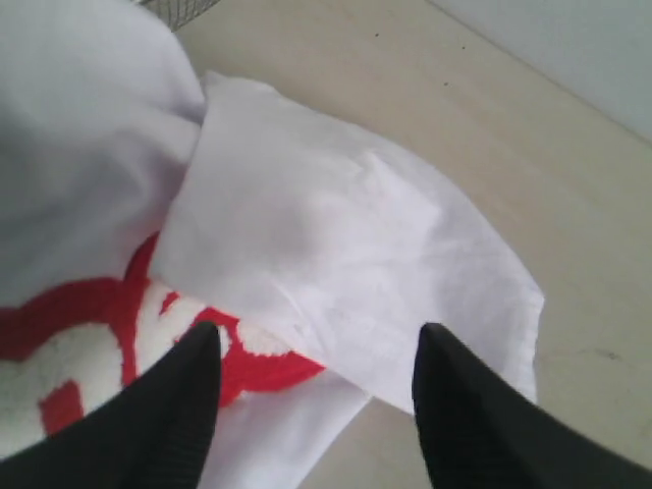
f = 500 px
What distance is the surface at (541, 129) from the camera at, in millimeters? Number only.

292

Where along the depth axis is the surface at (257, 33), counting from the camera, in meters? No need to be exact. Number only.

0.34

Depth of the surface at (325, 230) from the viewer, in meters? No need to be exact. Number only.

0.17

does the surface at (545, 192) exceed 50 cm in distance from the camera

Nope.

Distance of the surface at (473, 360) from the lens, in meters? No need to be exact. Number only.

0.10

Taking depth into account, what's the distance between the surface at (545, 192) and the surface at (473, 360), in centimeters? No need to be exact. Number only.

19

